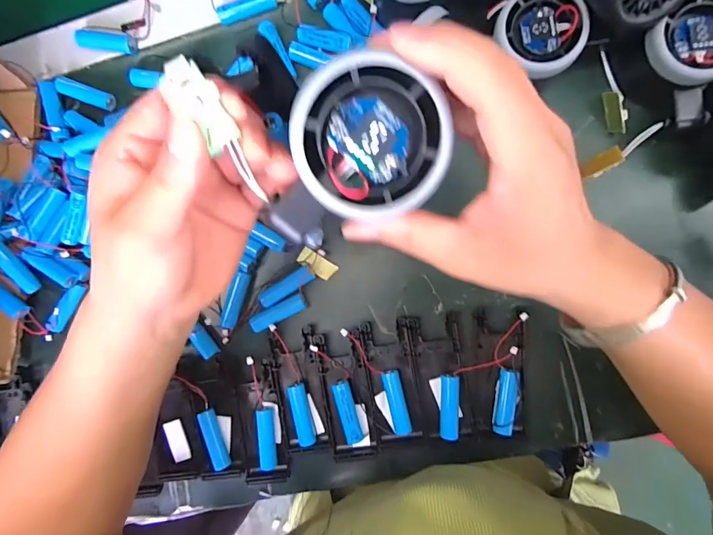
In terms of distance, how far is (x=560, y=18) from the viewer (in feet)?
0.897

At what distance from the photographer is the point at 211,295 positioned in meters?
0.205

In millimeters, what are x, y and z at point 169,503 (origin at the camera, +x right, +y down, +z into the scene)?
(-167, 210, 359)

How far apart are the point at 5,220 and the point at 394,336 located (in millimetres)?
349

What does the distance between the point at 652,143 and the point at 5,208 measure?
527 millimetres

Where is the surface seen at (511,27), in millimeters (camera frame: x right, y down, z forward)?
(104, -161, 273)

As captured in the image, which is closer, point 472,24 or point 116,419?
point 116,419

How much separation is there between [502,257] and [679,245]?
25.6 centimetres

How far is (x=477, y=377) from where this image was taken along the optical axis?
1.083 ft

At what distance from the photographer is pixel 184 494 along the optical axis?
36.0 centimetres

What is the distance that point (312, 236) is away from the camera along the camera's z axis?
180mm

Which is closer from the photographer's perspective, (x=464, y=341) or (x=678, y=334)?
(x=678, y=334)

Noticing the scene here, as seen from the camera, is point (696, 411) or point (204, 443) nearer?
point (696, 411)

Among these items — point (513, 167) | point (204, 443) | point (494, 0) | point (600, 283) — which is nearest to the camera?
point (513, 167)

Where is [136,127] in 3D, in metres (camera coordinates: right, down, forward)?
(-0.088, -0.056, 0.162)

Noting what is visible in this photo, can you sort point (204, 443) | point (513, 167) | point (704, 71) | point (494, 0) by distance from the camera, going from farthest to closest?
point (204, 443) > point (494, 0) > point (704, 71) > point (513, 167)

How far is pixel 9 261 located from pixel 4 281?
0.018 meters

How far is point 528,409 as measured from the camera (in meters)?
0.322

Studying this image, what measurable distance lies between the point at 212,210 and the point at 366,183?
3.30 inches

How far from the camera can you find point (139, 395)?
0.218m

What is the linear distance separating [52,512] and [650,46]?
0.461 m

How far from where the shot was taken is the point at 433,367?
0.331 m

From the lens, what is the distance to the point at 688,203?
320mm
